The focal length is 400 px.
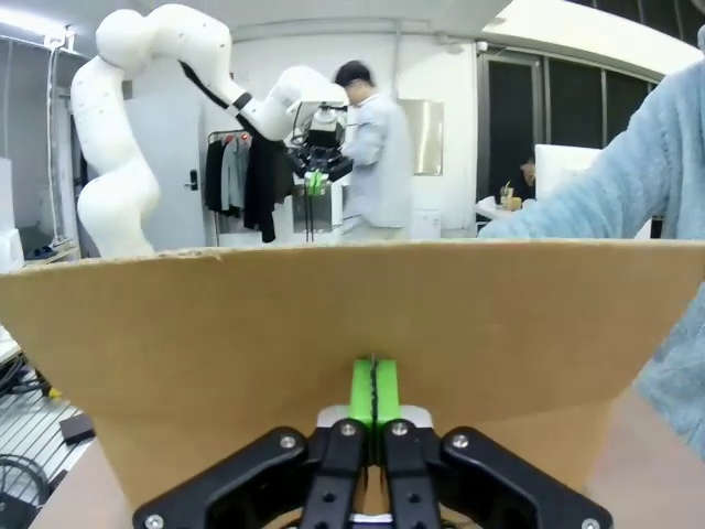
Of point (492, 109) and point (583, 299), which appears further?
point (492, 109)

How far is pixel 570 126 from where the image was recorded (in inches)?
154.90

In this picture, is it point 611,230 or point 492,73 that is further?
point 492,73

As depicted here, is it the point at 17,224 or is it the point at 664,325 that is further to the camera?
the point at 17,224

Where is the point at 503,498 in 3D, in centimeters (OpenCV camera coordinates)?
(3.7, 5.5, 7.9)

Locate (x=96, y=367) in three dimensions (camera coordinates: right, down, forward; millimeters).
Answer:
(-114, 42, 145)

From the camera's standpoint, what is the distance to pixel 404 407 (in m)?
0.121

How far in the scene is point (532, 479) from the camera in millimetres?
78

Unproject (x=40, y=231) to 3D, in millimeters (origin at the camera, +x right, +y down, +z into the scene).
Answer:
(-2761, -362, 2672)

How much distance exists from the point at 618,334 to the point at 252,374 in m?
0.165

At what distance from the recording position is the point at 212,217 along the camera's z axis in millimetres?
4123

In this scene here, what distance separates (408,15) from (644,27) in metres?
3.048

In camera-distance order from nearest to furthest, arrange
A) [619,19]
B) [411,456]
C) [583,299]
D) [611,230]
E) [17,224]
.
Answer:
[411,456] < [583,299] < [611,230] < [17,224] < [619,19]

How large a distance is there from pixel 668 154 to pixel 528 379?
1.365 feet

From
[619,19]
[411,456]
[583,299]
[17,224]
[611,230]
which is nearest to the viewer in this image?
[411,456]

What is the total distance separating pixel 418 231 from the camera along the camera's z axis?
4049mm

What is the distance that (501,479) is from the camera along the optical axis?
80 millimetres

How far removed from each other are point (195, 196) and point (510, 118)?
11.702 ft

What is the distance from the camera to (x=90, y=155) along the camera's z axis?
0.619m

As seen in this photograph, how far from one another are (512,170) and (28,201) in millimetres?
4907

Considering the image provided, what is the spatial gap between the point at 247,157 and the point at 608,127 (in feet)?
13.954

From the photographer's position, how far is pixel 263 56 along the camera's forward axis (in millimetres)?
3706

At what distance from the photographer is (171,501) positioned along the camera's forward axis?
2.95 inches
